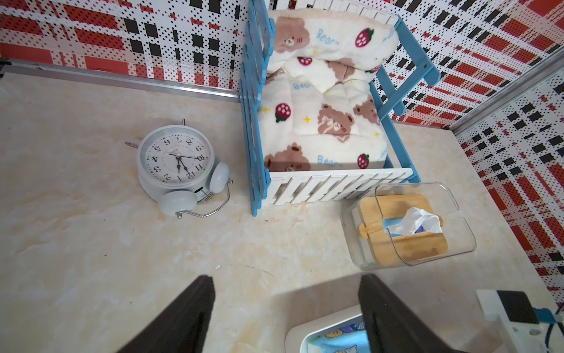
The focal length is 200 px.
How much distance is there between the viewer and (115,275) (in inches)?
9.92

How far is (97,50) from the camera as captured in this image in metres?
0.371

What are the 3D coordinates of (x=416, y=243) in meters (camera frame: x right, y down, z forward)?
(0.228, 0.112, 0.343)

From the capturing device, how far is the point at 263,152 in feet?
1.066

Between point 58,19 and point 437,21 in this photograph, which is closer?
point 58,19

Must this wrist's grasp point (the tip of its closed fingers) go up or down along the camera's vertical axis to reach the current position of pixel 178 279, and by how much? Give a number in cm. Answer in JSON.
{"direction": "down", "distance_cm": 8.3}

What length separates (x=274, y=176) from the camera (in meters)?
0.271

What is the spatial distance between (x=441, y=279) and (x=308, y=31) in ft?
1.687

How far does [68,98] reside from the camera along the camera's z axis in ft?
1.086

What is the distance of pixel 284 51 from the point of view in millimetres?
348

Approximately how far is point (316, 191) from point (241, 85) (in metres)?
0.269

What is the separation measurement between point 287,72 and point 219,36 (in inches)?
5.89

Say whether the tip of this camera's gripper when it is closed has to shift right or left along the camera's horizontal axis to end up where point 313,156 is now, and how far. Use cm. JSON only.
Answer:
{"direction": "right", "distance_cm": 5.0}

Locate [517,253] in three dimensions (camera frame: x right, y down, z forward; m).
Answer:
(0.610, 0.193, 0.518)

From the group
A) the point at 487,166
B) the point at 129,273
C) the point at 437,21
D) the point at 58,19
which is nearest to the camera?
the point at 129,273

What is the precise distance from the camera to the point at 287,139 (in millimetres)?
339

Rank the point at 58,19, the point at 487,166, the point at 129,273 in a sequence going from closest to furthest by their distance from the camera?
the point at 129,273
the point at 58,19
the point at 487,166

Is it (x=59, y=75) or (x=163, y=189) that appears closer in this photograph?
(x=163, y=189)

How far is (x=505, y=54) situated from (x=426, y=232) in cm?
51.4

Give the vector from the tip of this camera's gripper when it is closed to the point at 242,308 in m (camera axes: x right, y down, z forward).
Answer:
(-0.060, 0.126, 0.184)

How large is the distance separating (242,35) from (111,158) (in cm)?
31.2

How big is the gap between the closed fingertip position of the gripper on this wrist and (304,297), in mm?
253

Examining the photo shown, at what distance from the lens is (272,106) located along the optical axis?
1.109ft

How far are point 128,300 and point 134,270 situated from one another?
0.105 feet

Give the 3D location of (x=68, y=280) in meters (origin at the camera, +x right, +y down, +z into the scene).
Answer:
(-0.261, 0.119, 0.237)

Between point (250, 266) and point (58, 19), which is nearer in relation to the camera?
point (250, 266)

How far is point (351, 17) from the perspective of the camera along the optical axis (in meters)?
0.338
